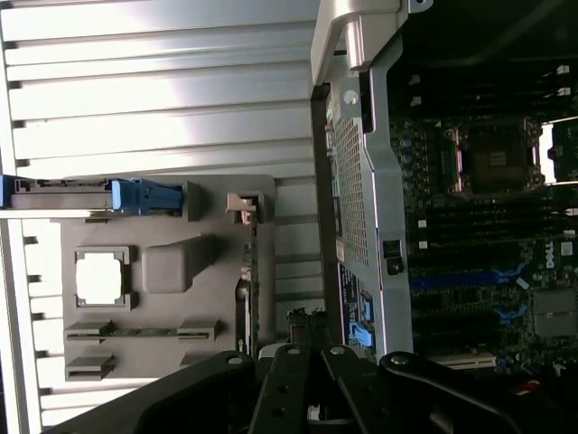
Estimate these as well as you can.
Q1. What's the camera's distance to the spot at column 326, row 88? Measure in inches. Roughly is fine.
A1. 12

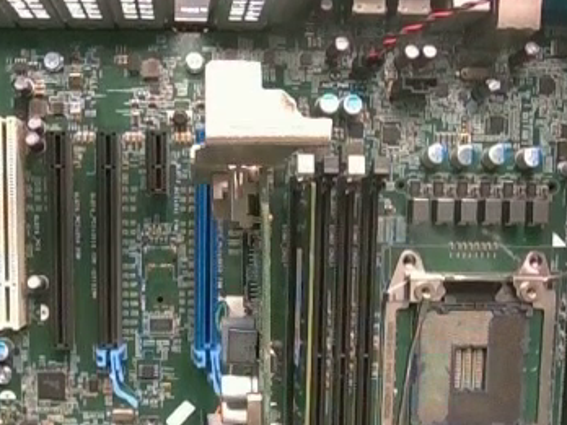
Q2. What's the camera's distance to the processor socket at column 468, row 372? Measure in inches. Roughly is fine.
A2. 11

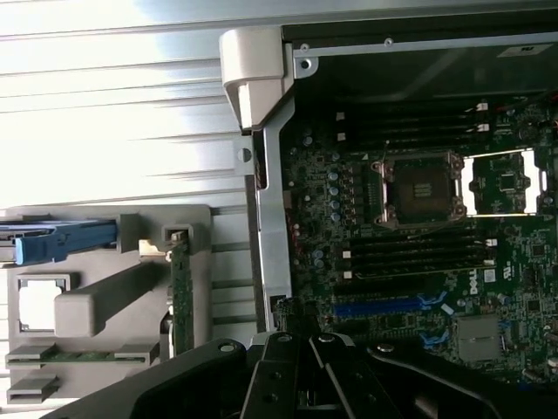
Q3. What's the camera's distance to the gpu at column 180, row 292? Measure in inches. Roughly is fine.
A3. 12

